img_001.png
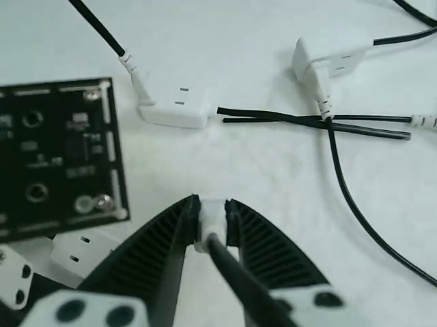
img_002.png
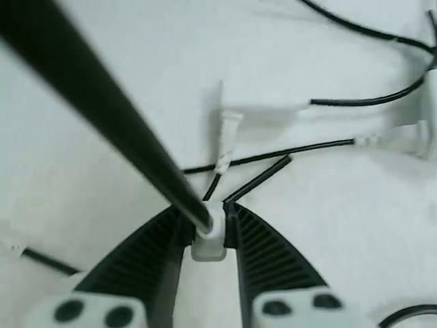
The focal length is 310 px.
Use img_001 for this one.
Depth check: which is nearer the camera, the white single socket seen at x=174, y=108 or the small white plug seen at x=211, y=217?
the small white plug
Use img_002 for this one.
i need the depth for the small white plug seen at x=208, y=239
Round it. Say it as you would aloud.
five inches
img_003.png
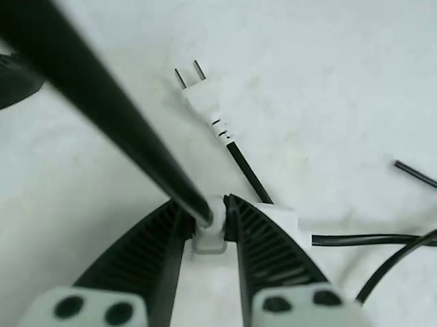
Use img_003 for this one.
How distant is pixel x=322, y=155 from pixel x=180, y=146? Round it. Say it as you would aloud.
three inches
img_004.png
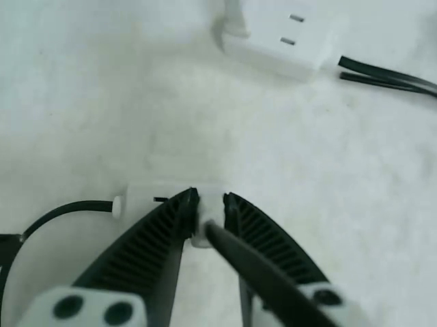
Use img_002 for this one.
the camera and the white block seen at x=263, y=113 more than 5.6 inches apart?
yes
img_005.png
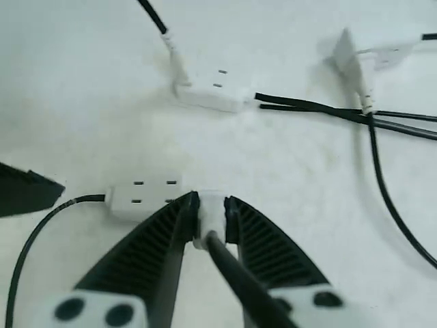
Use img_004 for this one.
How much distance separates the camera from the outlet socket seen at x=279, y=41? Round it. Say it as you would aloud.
six inches
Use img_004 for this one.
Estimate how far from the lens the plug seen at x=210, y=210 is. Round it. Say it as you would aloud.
five inches
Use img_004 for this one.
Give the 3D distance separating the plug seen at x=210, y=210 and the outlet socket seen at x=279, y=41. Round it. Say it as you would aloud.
four inches
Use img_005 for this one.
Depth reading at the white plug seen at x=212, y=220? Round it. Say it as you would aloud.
five inches
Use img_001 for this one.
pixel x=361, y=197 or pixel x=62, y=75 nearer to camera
pixel x=361, y=197
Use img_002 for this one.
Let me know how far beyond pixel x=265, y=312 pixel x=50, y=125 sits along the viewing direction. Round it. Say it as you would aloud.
six inches
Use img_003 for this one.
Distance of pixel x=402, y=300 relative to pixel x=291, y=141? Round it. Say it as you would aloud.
four inches
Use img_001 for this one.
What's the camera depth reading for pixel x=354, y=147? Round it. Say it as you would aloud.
eight inches
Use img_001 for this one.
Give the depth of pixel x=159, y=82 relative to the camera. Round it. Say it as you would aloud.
nine inches
